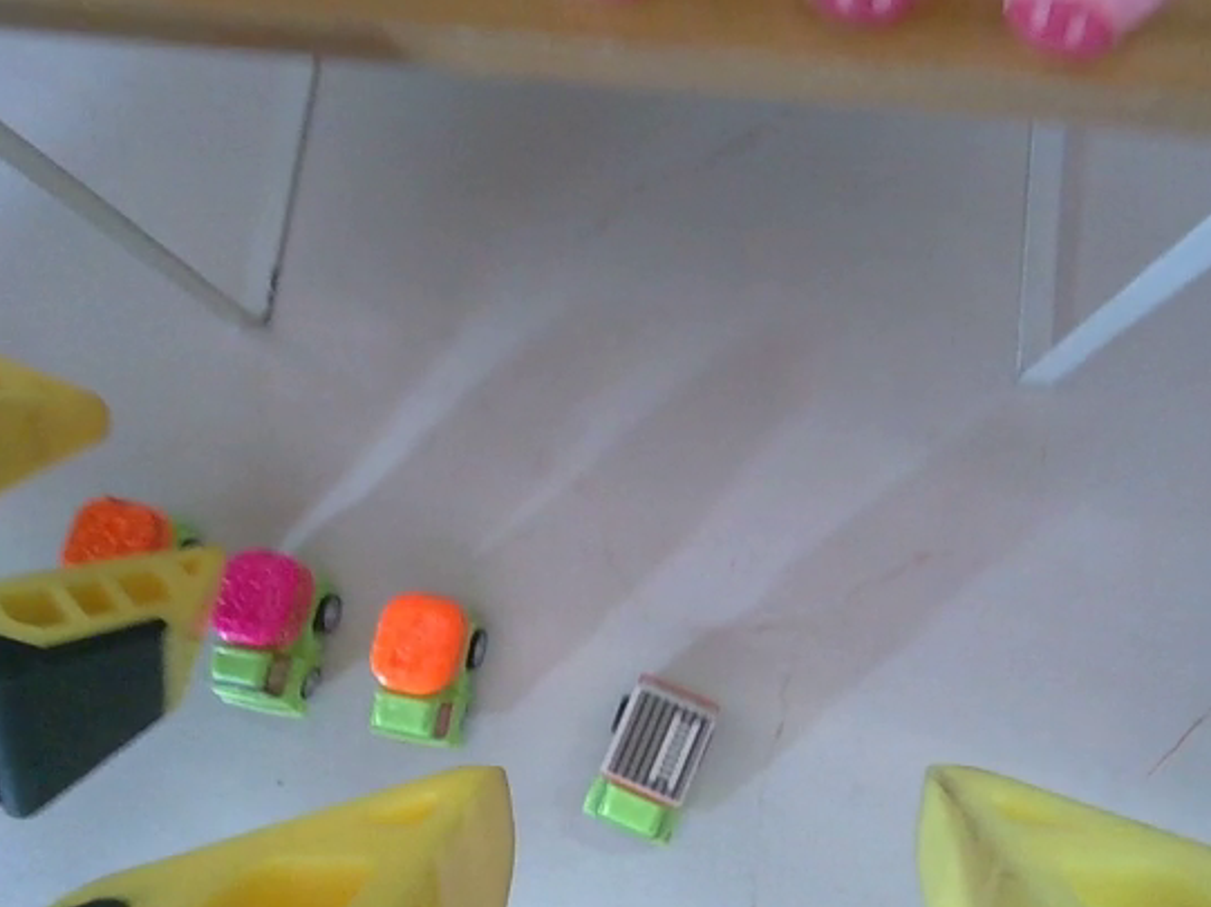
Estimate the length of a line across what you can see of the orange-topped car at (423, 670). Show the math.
True size ~ 4.5 cm
Edge pixels: (406, 740), (441, 599)
Size in the image = sqrt((441 - 406)**2 + (740 - 599)**2) = 145 px
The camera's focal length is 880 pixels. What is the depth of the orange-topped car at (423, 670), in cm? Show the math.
Depth = focal length * true size / size in the image = 880 * 4.5 / 145 = 27.3 cm
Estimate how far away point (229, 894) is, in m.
0.068
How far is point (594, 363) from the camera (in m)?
0.314
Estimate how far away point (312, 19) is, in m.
0.157
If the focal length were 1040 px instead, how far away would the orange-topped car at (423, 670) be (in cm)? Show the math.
Depth = focal length * true size / size in the image = 1040 * 4.5 / 145 = 32.3 cm
